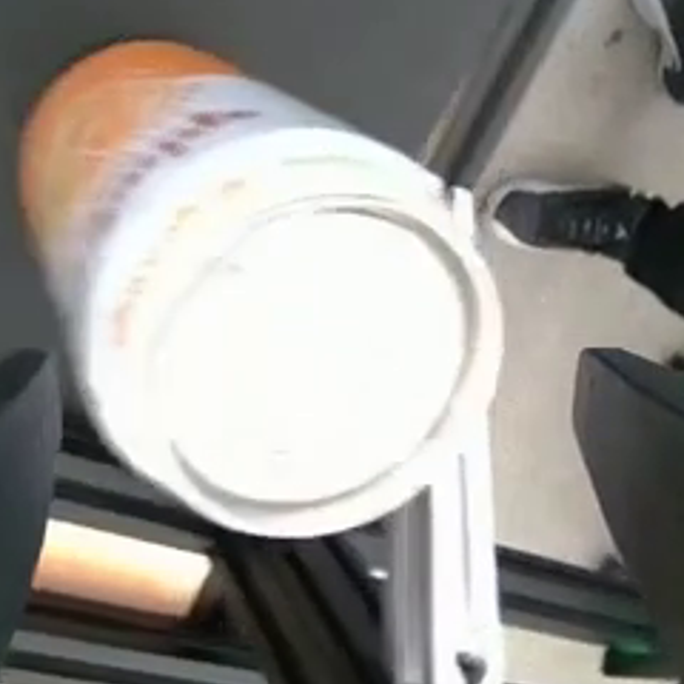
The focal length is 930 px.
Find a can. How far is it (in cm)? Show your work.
Position in the image: (269, 280)
Edge pixels: (146, 476), (333, 120)
Span in pixels = √((333 − 146)² + (476 − 120)²) = 402 px
Real span ≈ 5.8 cm
Distance = focal length × real span / span in pixels = 930 × 5.8 / 402 = 13.4 cm
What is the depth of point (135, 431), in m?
0.132
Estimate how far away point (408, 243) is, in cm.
13.3
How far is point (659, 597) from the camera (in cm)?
8.9
